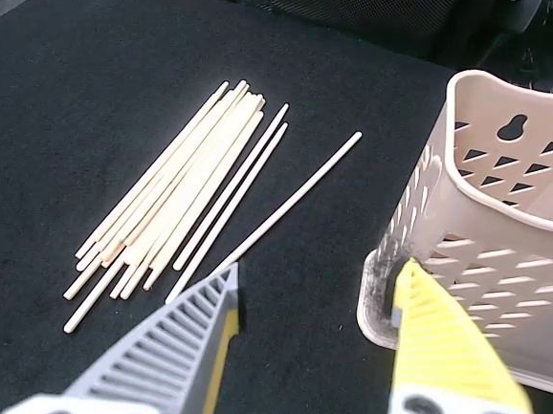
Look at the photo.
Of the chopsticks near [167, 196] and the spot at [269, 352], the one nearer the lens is the spot at [269, 352].
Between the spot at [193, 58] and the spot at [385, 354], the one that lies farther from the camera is the spot at [193, 58].
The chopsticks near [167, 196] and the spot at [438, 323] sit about 25.7cm from each other.
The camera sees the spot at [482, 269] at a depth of 18.8cm.
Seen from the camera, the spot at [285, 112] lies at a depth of 39.5cm.
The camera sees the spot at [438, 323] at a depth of 10.6cm.
